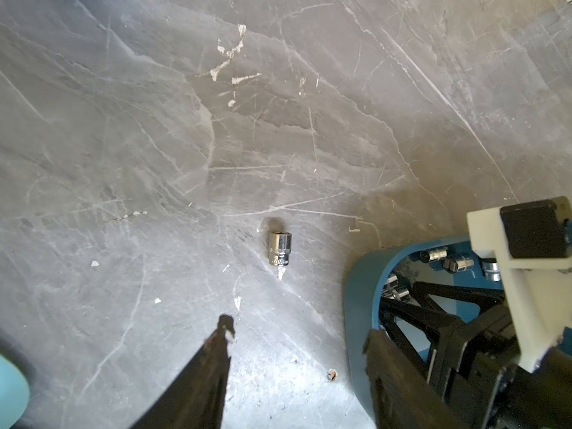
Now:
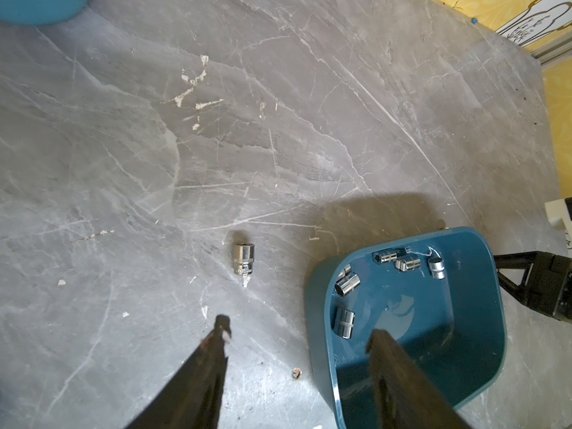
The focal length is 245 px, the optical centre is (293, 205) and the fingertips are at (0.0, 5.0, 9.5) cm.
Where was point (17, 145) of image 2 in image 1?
[52, 118]
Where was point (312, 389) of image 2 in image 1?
[348, 393]
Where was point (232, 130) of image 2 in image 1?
[270, 107]
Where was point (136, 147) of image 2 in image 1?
[170, 123]
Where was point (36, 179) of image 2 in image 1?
[70, 154]
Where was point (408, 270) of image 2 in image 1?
[458, 270]
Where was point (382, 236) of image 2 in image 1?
[429, 231]
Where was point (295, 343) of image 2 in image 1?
[331, 343]
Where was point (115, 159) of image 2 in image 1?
[149, 135]
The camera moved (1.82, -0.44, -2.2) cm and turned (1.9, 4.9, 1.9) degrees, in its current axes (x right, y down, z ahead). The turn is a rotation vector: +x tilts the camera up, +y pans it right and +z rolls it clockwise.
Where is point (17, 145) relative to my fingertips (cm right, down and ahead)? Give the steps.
Match in image 1: (52, 118)
Lens distortion: small, but non-square pixels can throw off triangulation
Depth ≈ 18.2 cm
Right of the camera ≈ -20.6 cm
Down from the camera ≈ -4.2 cm
Offset = (right, down, depth) − fingertips = (-20.6, -4.2, 18.2) − (0.0, 5.0, 9.5) = (-20.6, -9.2, 8.7) cm
Would the fingertips close on that exact spot? no
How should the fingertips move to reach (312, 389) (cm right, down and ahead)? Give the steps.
Match in image 1: (348, 393)
Lens distortion: small
Corrected for the turn = (348, 393) rotated by (-1.9, -4.9, -1.9) degrees = (334, 401)
Shift in x = 334 − 312 = 22 px
Pixels from centre = 334 − 293 = 41 px
Depth = (focal length × move right − pixels from centre × move ahead) ÷ shift = (245 × 1.82 − 41 × (-2.2)) ÷ 22 = (445.9 − (-90.2)) ÷ 22 = 536.1 ÷ 22 = 24.4 cm
Right of the camera ≈ 1.9 cm
Down from the camera ≈ 17.2 cm
Offset = (right, down, depth) − fingertips = (1.9, 17.2, 24.4) − (0.0, 5.0, 9.5) = (1.9, 12.2, 14.9) cm
Would the fingertips close on that exact spot? no
